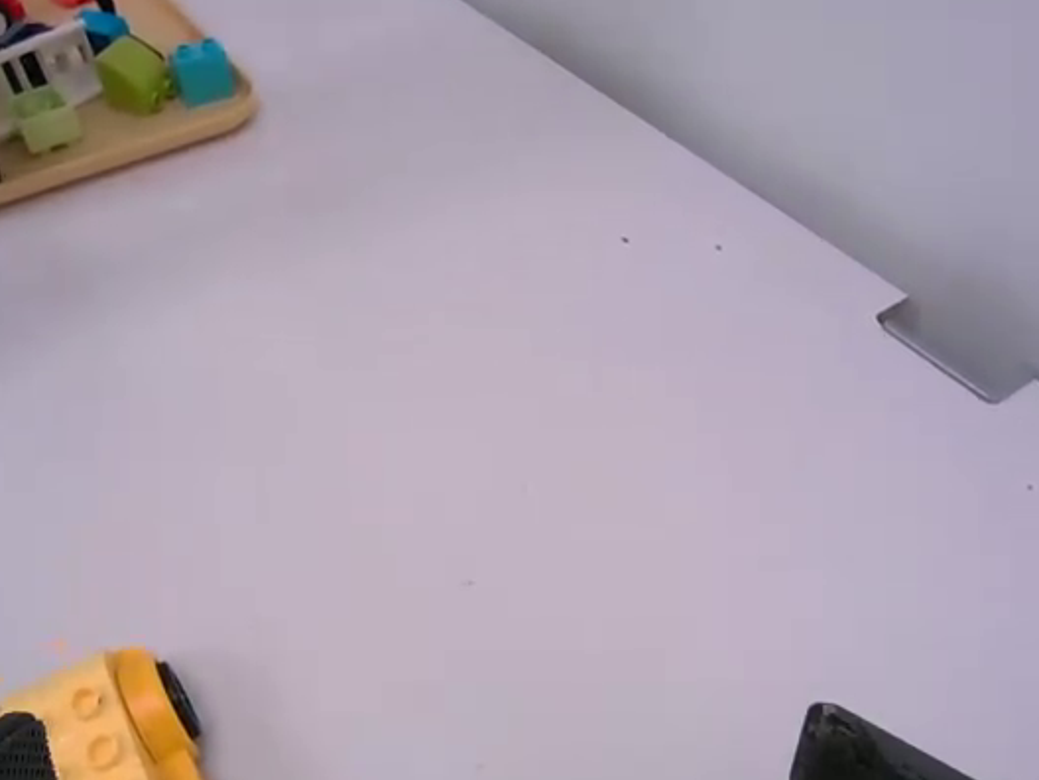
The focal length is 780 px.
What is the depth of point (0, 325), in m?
0.371
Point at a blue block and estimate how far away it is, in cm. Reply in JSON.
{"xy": [199, 69], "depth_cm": 46.9}
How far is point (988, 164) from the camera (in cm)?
34.4
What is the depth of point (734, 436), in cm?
32.6
